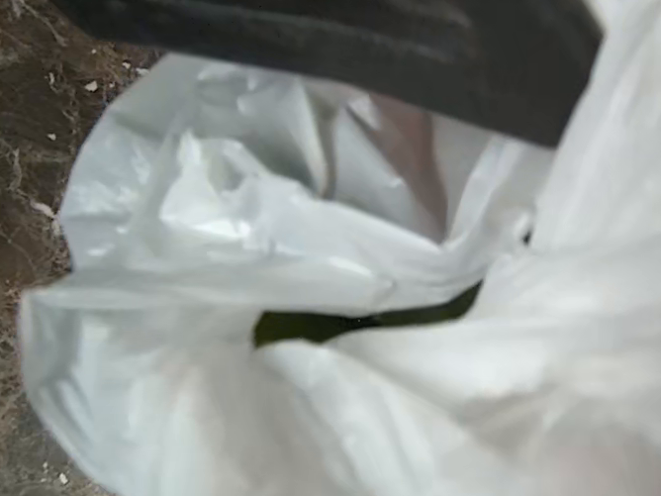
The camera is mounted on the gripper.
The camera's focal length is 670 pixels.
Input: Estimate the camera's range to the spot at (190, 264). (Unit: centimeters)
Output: Approximately 10.0 centimeters.
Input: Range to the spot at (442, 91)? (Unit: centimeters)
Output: It's roughly 8.0 centimeters from the lens.
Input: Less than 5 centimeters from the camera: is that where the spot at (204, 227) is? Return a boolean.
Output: False
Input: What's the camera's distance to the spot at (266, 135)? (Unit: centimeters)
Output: The spot at (266, 135) sits about 10.3 centimeters away.
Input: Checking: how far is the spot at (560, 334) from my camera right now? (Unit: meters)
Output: Estimated at 0.061 meters.
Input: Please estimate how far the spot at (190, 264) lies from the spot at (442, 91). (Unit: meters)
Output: Close to 0.043 meters.
